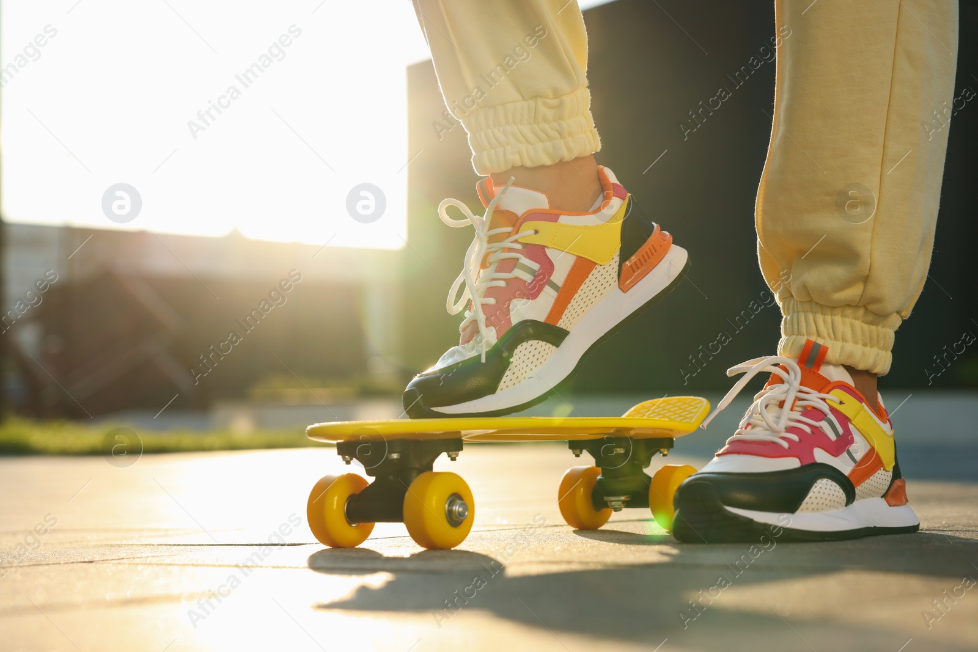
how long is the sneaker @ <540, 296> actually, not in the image It comes to about 27.4 cm.
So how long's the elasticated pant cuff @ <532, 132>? close to 11.2 cm
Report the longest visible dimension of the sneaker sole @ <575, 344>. Somewhere around 27.4 cm.
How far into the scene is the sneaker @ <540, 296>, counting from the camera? 107.9 cm or so.
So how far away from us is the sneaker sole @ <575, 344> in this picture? Somewhere near 110.5 cm.
